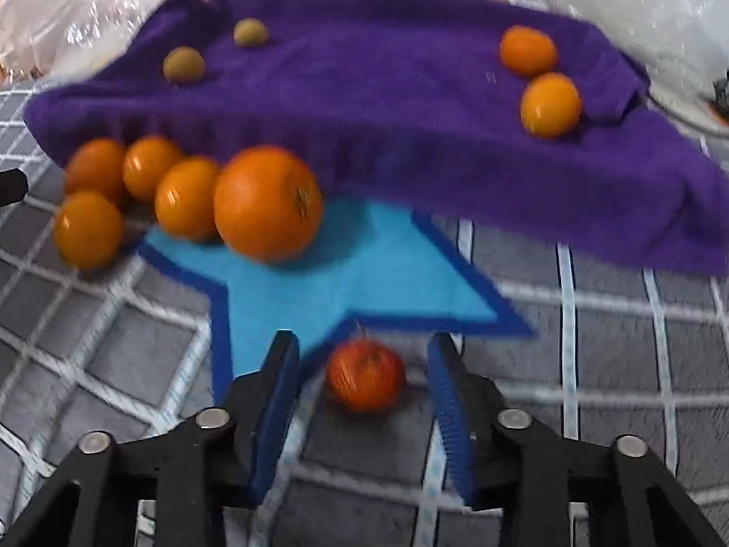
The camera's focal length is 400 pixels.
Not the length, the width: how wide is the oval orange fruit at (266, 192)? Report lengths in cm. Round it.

Edge to edge, the oval orange fruit at (266, 192) spans 4 cm.

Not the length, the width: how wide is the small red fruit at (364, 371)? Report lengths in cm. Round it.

Edge to edge, the small red fruit at (364, 371) spans 2 cm.

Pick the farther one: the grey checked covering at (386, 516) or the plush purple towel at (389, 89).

Seen from the camera, of the grey checked covering at (386, 516) and the plush purple towel at (389, 89) the further one is the plush purple towel.

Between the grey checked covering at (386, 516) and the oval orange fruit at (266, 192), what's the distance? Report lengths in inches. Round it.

The direct distance between the grey checked covering at (386, 516) and the oval orange fruit at (266, 192) works out to 4 in.

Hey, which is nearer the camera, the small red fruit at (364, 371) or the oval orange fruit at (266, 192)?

Depth-wise, of the small red fruit at (364, 371) and the oval orange fruit at (266, 192), the nearer is the small red fruit.

